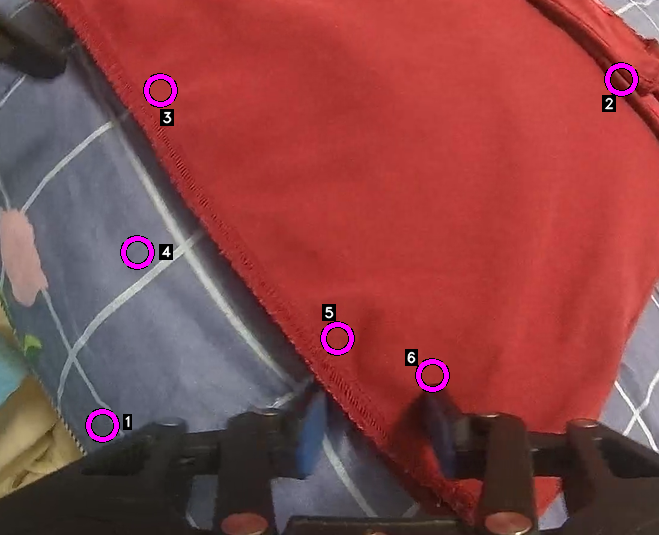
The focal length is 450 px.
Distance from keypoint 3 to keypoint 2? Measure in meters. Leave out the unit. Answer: 0.327
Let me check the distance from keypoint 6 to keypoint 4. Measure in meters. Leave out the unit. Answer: 0.116
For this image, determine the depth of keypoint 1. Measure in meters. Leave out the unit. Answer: 0.146
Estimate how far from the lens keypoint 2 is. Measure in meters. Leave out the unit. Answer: 0.278
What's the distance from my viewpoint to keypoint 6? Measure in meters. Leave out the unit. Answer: 0.147
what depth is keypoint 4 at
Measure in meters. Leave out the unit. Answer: 0.159
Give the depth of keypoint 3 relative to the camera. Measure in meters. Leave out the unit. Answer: 0.170
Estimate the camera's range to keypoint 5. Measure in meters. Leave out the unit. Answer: 0.154
